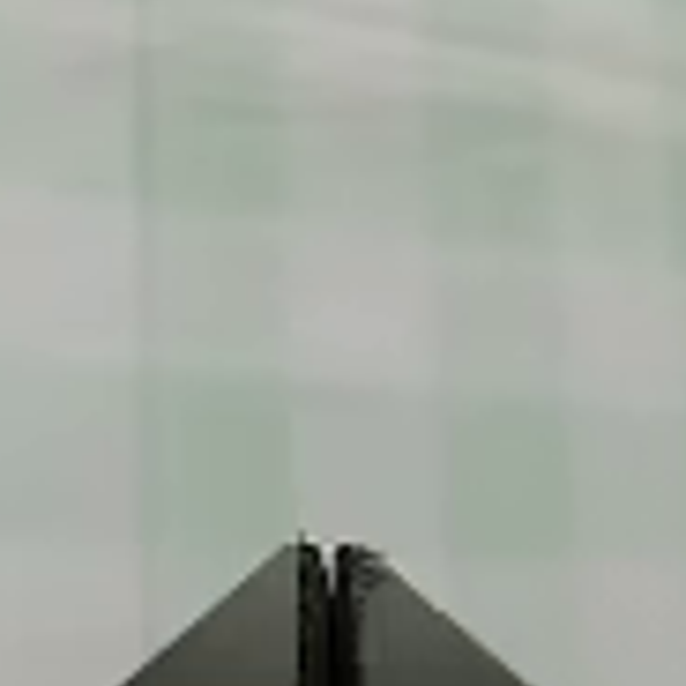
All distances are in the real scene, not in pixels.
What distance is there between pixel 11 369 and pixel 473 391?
0.12 meters

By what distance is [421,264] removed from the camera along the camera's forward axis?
445mm

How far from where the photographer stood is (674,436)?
469 millimetres

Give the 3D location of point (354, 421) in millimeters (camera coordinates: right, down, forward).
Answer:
(3, 19, 425)

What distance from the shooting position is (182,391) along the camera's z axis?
1.332 feet

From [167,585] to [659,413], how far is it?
14.7cm

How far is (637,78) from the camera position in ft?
1.62

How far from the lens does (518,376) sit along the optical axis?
1.477ft

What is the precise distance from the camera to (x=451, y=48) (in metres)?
0.47

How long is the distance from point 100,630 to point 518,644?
0.11 meters

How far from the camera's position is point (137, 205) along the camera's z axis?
0.41m

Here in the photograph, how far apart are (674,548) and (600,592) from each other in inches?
1.08

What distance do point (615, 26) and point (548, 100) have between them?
0.04 metres

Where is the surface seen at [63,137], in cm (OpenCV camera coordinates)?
(-6.3, -4.7, 40.7)

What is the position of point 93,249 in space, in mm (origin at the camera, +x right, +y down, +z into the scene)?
(-56, -21, 404)

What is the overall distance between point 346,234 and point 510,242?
48 mm

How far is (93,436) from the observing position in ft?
1.29

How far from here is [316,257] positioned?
1.414 ft
